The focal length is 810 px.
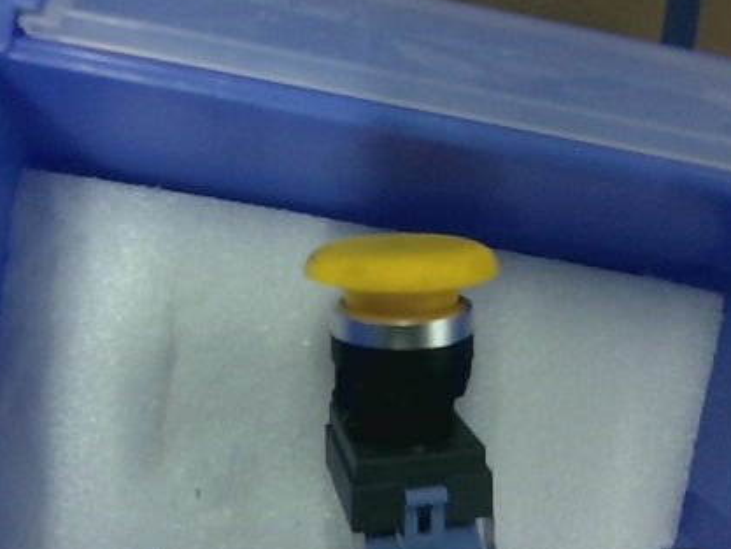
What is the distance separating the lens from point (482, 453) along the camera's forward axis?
0.534 ft

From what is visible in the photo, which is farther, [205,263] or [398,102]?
[205,263]

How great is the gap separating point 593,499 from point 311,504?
0.071 metres

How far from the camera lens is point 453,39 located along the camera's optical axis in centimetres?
16.8

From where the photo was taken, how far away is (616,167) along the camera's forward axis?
0.164 m

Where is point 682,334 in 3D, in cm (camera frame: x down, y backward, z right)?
(1.5, -20.5, 7.9)

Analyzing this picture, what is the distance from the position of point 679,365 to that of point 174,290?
12.6 cm

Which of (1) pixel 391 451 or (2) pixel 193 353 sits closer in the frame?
(1) pixel 391 451

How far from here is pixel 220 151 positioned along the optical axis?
6.64 inches

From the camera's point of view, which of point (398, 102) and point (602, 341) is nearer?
point (398, 102)

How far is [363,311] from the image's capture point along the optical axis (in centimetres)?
16.2

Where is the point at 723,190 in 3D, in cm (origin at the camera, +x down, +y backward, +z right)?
(-1.7, -16.8, 7.3)

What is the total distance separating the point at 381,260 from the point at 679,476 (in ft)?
0.350

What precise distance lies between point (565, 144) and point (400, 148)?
0.032m

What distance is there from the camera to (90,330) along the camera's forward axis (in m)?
0.183

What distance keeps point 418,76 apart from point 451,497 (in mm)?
83

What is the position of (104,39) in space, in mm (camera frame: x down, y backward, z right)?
(-42, -144, -47)

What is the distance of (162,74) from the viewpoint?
147mm

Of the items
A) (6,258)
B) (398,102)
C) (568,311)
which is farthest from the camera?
(568,311)

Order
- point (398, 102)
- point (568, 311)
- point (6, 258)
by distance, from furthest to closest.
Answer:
point (568, 311) > point (6, 258) > point (398, 102)

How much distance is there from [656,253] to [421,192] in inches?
2.43

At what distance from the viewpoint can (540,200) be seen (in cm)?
17.8

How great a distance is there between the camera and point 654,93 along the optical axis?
172mm
